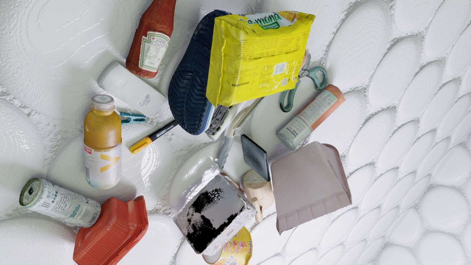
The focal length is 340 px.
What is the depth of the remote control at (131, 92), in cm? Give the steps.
Opposite edges: (103, 70), (158, 111)
Physical size parallel to the image plane ≈ 13.1 cm
Size in the image = √((158 - 103)² + (111 - 70)²) = 69 px
Distance = focal length × physical size / size in the image = 340 × 13.1 / 69 = 64.6 cm
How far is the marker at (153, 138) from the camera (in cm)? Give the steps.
Opposite edges: (130, 152), (176, 121)
Physical size parallel to the image plane ≈ 12.1 cm
Size in the image = √((176 - 130)² + (152 - 121)²) = 55 px
Distance = focal length × physical size / size in the image = 340 × 12.1 / 55 = 74.8 cm
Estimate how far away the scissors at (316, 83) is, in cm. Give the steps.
Opposite edges: (318, 66), (288, 112)
Physical size parallel to the image plane ≈ 15.1 cm
Size in the image = √((318 - 288)² + (112 - 66)²) = 55 px
Distance = focal length × physical size / size in the image = 340 × 15.1 / 55 = 93.3 cm
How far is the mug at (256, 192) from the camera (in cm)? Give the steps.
Opposite edges: (247, 171), (262, 220)
Physical size parallel to the image plane ≈ 15.2 cm
Size in the image = √((262 - 247)² + (220 - 171)²) = 51 px
Distance = focal length × physical size / size in the image = 340 × 15.2 / 51 = 101.3 cm
